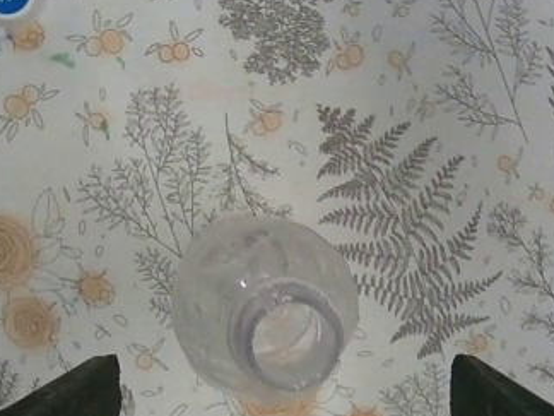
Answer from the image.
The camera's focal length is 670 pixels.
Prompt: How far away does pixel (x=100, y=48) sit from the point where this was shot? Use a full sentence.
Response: The depth of pixel (x=100, y=48) is 37.0 cm.

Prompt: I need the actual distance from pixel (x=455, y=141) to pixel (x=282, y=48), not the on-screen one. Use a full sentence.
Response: The distance from pixel (x=455, y=141) to pixel (x=282, y=48) is 11.2 cm.

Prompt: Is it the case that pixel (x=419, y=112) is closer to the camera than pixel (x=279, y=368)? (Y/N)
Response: N

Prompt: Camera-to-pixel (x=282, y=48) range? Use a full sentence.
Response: Pixel (x=282, y=48) appears at a camera distance of 38.2 cm.

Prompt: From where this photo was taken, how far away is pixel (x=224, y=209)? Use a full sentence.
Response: By my estimate, pixel (x=224, y=209) is 37.5 cm from the camera.

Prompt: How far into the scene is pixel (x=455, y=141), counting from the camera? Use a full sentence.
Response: Looking through the camera, pixel (x=455, y=141) is about 39.3 cm away.

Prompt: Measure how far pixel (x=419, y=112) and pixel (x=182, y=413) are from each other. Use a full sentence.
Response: The distance of pixel (x=419, y=112) from pixel (x=182, y=413) is about 21.8 cm.

